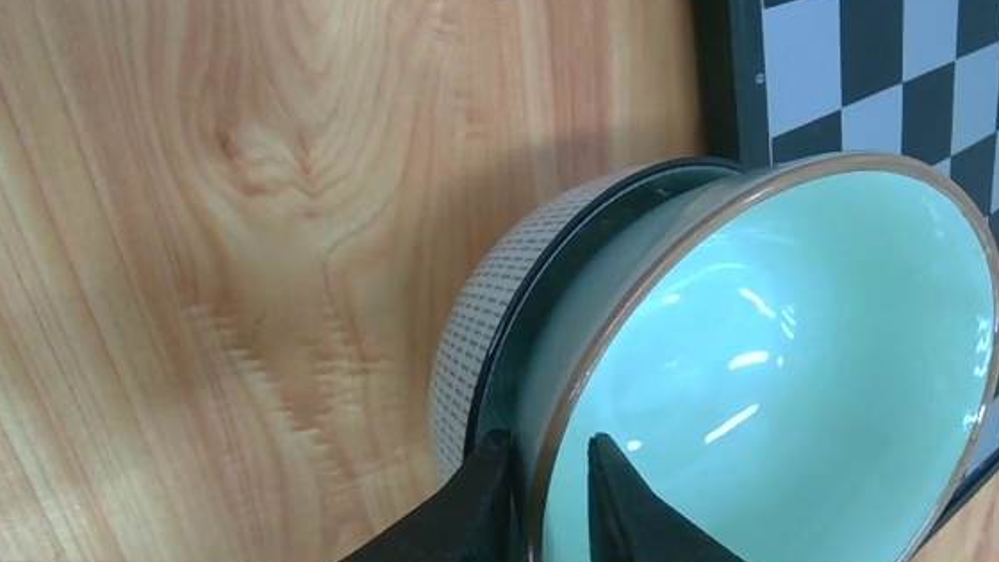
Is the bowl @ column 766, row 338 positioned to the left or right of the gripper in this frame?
Right.
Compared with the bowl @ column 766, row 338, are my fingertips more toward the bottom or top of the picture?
Bottom.
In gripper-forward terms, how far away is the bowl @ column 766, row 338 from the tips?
About 4.8 cm.
